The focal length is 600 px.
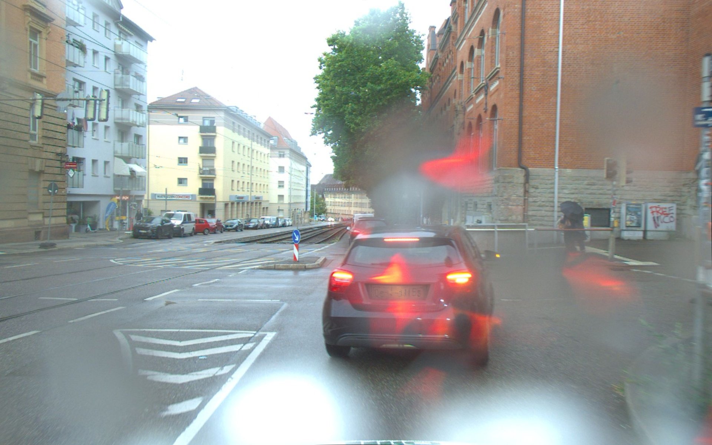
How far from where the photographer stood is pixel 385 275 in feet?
19.3

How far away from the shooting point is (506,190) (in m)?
25.2

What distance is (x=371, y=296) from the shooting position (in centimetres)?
590

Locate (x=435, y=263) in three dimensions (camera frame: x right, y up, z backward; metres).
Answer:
(0.72, -0.41, -5.86)

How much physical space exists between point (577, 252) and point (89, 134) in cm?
3826

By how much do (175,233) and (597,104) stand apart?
106 ft

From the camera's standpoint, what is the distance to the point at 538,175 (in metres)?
25.3

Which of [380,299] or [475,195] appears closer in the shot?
[380,299]

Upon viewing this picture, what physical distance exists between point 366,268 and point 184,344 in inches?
111

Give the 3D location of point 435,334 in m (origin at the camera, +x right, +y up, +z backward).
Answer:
(0.70, -1.05, -5.68)

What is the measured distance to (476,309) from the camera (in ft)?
18.9

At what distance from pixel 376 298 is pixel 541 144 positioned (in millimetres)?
21128

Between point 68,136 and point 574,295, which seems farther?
point 68,136

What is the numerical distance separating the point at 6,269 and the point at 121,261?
133 inches

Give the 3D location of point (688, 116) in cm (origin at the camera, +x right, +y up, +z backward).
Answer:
(1368, 406, -2504)

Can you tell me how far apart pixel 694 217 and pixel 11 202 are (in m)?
31.2

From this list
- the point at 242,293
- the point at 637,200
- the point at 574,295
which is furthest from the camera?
the point at 637,200

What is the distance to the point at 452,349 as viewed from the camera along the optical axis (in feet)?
18.7

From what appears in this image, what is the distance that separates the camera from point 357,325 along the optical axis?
5.98 m

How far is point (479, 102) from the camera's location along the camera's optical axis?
3140 centimetres

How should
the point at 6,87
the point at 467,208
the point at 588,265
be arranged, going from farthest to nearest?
the point at 467,208 → the point at 6,87 → the point at 588,265

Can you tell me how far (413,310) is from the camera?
5.78 meters

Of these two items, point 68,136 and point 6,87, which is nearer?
point 6,87
